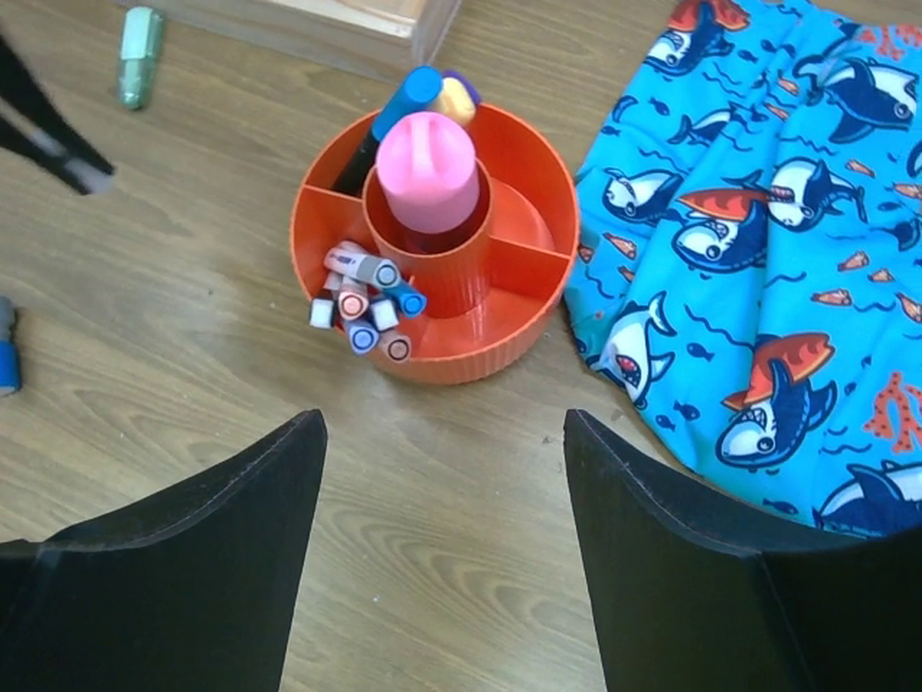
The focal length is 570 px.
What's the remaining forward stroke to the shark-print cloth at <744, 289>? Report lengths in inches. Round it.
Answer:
Estimated 6 inches.
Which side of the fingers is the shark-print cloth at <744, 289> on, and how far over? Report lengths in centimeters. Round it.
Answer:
I'd say 18 centimeters right.
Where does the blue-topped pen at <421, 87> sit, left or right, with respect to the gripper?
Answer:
I'd say left.
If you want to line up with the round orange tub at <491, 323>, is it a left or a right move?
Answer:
Right, judging by the image.
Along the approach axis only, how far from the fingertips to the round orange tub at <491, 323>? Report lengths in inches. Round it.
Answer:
About 6 inches along the axis.
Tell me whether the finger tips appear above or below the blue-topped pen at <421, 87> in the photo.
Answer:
In the photo, the finger tips are below the blue-topped pen at <421, 87>.
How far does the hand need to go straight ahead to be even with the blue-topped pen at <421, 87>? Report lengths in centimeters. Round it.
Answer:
Around 17 centimeters to go.
